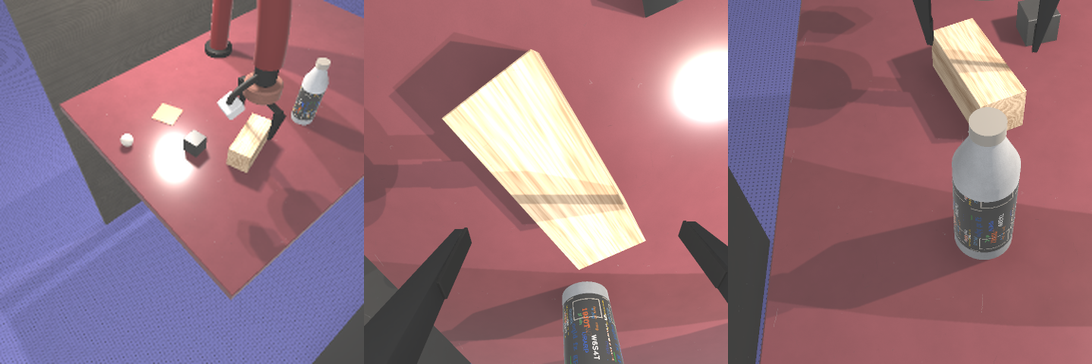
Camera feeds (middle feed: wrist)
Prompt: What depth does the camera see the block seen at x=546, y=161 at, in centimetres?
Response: 12.0 cm

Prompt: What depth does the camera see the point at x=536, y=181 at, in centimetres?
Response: 12.6 cm

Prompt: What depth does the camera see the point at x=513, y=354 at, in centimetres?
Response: 35.2 cm

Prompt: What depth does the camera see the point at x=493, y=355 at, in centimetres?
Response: 35.4 cm

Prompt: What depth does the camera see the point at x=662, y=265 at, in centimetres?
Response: 24.1 cm

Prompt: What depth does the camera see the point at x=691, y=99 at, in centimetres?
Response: 15.2 cm

